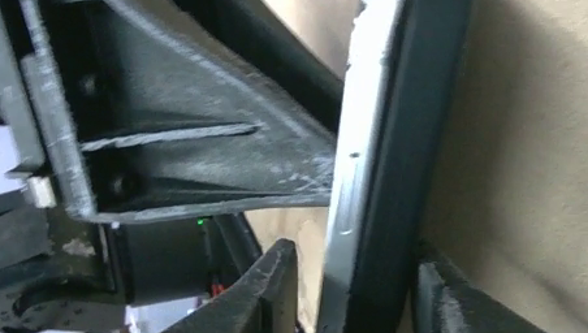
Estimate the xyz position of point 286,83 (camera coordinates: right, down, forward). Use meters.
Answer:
(-0.002, -0.027, 0.191)

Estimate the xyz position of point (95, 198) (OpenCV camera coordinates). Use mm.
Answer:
(-56, 9, 168)

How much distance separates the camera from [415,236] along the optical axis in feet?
0.410

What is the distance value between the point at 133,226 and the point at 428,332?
298 millimetres

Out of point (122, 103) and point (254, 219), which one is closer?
point (122, 103)

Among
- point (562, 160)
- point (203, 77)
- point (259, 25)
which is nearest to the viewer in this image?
point (562, 160)

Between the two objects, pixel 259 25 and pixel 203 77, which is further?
pixel 259 25

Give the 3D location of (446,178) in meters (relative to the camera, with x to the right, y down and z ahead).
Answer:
(0.049, 0.004, 0.176)

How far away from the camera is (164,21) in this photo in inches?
5.95

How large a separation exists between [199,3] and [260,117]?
6.0 cm

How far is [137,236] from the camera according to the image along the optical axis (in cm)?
37.6

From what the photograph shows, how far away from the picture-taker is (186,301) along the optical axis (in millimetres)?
420

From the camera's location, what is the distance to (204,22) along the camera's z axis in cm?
19.6

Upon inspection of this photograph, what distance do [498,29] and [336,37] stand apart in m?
0.098

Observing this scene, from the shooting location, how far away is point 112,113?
172mm

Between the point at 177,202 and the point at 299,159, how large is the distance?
1.57 inches

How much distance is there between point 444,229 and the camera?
0.590 feet

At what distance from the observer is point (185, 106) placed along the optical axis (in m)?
0.164

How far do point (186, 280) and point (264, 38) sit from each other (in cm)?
23.6

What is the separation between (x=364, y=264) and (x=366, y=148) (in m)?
0.027

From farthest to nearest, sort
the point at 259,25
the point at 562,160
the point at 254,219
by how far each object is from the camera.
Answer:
the point at 254,219 > the point at 259,25 > the point at 562,160

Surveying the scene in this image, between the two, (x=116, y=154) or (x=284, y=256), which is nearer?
(x=284, y=256)

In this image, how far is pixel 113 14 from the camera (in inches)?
6.36
